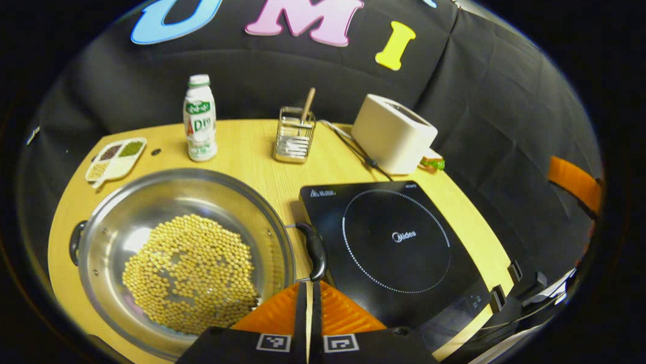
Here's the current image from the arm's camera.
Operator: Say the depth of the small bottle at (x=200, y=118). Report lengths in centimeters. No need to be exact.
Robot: 29 centimetres
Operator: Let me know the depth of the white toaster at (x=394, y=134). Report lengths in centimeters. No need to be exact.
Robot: 41 centimetres
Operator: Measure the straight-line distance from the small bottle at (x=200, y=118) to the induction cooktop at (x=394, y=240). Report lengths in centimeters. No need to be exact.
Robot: 40 centimetres
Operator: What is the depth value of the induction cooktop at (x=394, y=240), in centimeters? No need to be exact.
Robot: 25 centimetres
